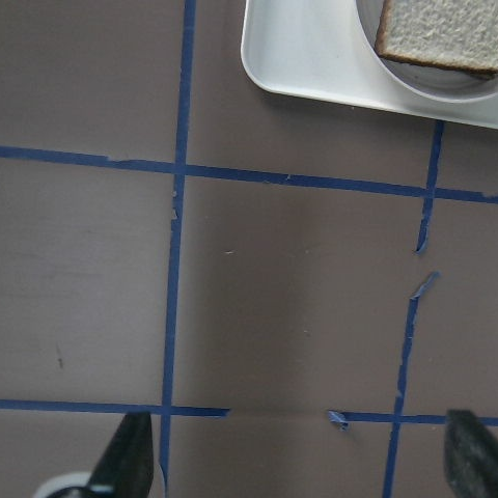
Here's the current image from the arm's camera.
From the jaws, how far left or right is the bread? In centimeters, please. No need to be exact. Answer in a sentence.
To be in line with the bread, the fingertips should slide 15cm to the right.

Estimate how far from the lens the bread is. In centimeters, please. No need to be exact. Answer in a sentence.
The camera is separated from the bread by 41cm.

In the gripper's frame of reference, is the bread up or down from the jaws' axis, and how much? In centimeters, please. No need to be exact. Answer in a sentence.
In gripper coordinates, the vertical delta from the gripper's pointing axis to the bread is 22cm up.

